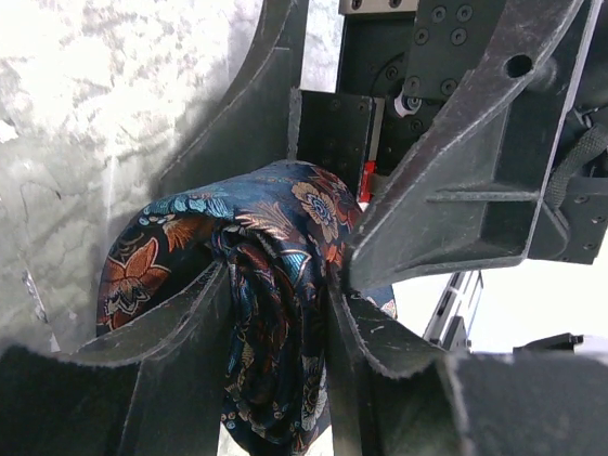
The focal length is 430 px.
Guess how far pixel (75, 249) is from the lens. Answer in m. Approximately 0.141 m.
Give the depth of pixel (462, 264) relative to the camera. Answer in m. About 0.133 m.
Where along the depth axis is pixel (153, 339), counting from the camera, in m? The depth is 0.080 m.
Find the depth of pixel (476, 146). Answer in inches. Roughly 5.1 in.
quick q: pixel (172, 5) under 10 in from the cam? Yes
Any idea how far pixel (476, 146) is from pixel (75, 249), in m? Best guess: 0.134 m.
